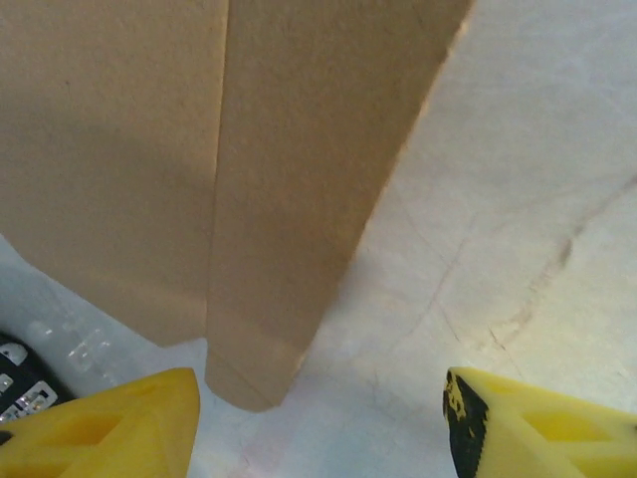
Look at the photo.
> What side-to-side motion aligns the claw with the paper box at (x=200, y=150)? Tell me briefly.
Should be 29 mm to the left.
> How far in the gripper's pointing direction does the paper box at (x=200, y=150) lie beyond the fingertips? Tell me briefly.
28 mm.
> image from the wrist: is it up or down to get on the paper box at (x=200, y=150)
Tell me briefly.
Looks like up.
